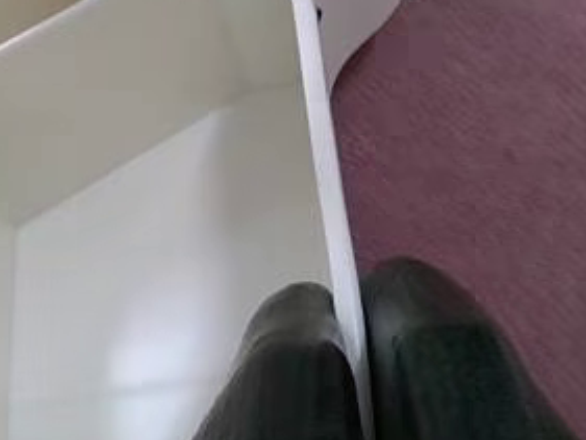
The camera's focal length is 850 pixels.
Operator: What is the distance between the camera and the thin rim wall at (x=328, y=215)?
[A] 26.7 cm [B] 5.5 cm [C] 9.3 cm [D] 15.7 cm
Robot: C
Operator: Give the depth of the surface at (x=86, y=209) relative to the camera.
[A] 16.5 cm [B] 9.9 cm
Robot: A
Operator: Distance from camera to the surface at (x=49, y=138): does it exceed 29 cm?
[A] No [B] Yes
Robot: A
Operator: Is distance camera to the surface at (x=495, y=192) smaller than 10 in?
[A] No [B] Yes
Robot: B
